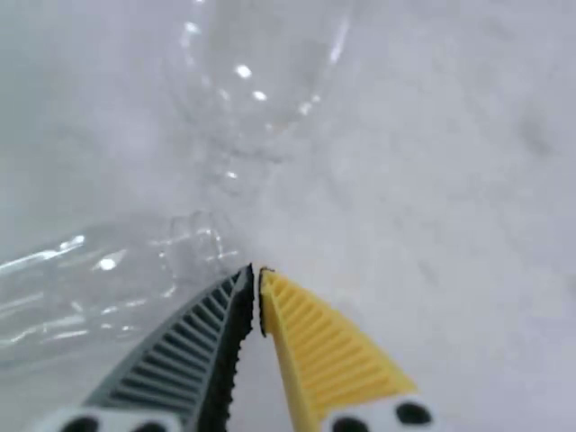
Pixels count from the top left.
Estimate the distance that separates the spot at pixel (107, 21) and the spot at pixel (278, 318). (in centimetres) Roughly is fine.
Roughly 10cm.
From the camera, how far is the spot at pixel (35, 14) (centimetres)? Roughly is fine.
Estimated at 12cm.
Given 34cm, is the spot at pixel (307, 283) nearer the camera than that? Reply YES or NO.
YES
